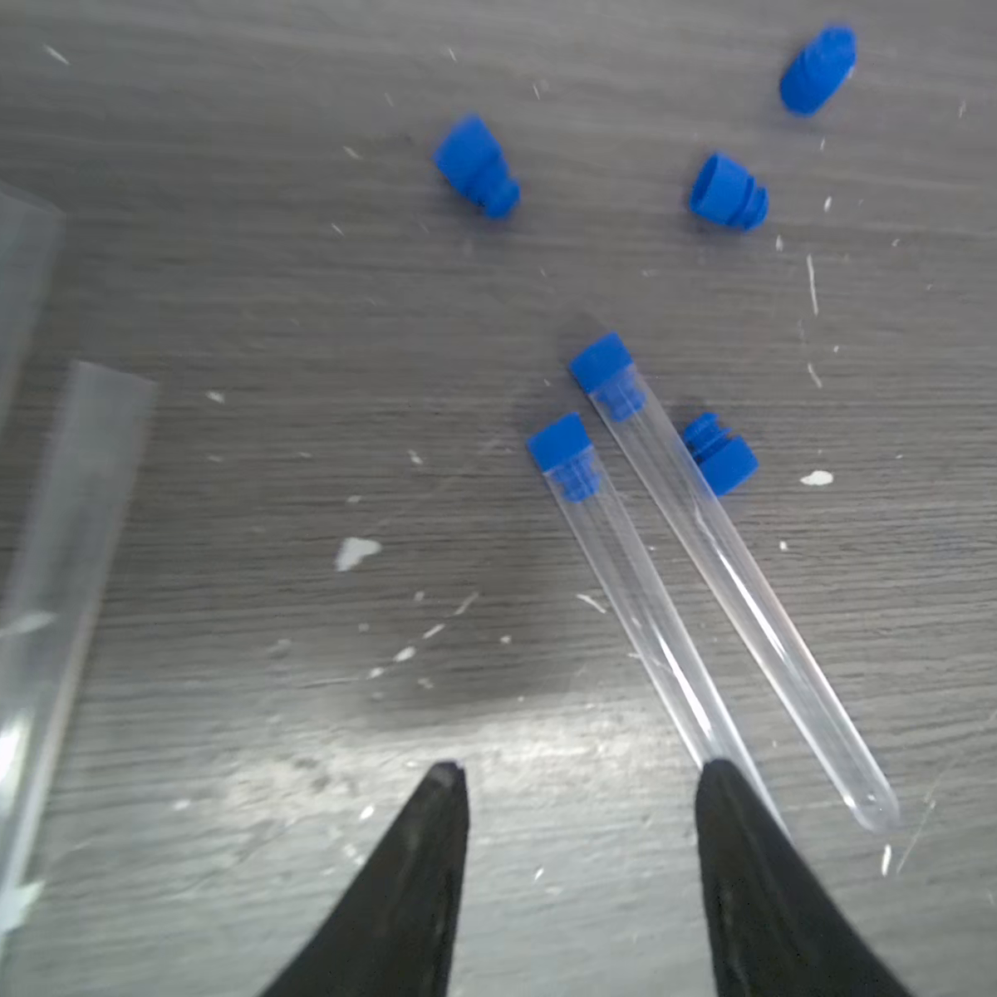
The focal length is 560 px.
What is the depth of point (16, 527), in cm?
12.9
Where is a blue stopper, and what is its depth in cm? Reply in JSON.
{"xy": [471, 164], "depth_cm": 13.9}
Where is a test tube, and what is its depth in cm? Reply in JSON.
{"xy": [610, 379], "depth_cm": 14.7}
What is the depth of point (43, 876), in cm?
13.0
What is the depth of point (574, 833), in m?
0.156
